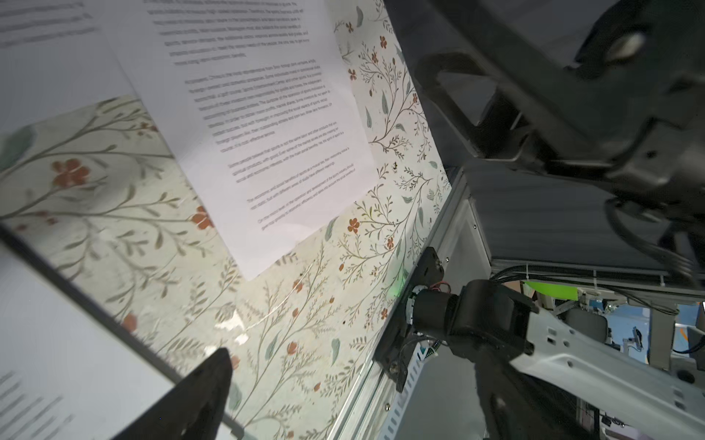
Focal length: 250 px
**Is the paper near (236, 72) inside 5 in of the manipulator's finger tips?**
No

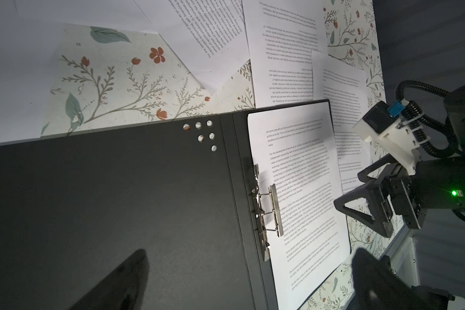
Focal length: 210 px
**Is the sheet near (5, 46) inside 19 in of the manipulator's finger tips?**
Yes

